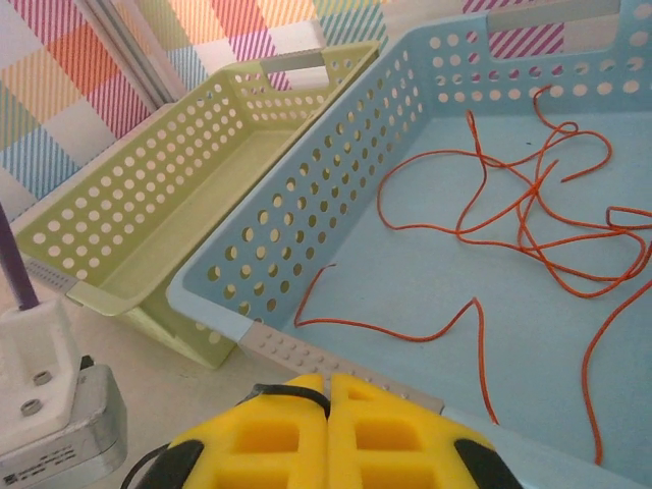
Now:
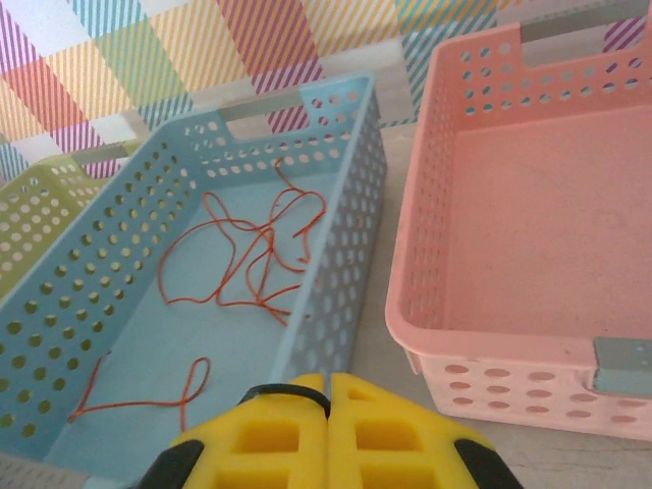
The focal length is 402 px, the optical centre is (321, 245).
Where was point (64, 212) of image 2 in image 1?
[239, 124]
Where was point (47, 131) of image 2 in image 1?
[226, 37]
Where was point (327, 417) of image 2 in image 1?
on the gripper
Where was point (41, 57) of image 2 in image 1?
out of view
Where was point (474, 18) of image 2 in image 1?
out of view
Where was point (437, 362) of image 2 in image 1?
out of view
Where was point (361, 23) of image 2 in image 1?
out of view
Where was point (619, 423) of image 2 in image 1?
out of view
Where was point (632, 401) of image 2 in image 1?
out of view
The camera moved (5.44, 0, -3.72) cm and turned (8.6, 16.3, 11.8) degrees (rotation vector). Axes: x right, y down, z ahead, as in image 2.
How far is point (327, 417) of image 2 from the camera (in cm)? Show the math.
Same point in image 1: it moves with the camera, so can't triangulate
Depth by eye ≈ 7.1 cm
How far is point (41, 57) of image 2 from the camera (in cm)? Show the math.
Same point in image 1: out of view, so can't triangulate
Depth by eye ≈ 50.1 cm
